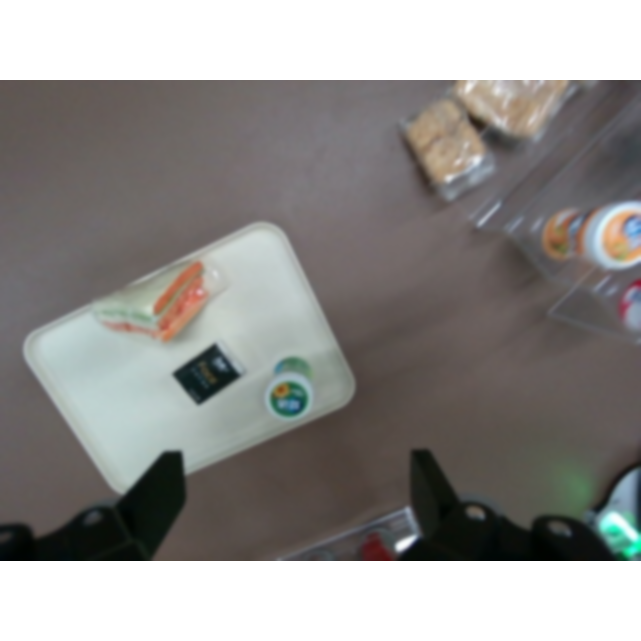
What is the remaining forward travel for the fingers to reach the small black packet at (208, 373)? 33.0 cm
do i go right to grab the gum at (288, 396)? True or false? false
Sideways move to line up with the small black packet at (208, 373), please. 13.9 cm to the left
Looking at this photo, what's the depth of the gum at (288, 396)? 44.2 cm
